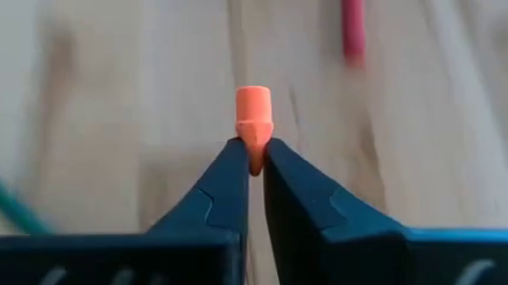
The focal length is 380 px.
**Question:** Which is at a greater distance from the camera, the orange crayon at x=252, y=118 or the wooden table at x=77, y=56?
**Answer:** The wooden table.

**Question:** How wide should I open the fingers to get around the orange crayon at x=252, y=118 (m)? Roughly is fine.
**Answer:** Approximately 0.01 m.

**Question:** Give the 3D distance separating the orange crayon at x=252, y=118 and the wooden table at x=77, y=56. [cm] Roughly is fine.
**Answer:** Approximately 9 cm.

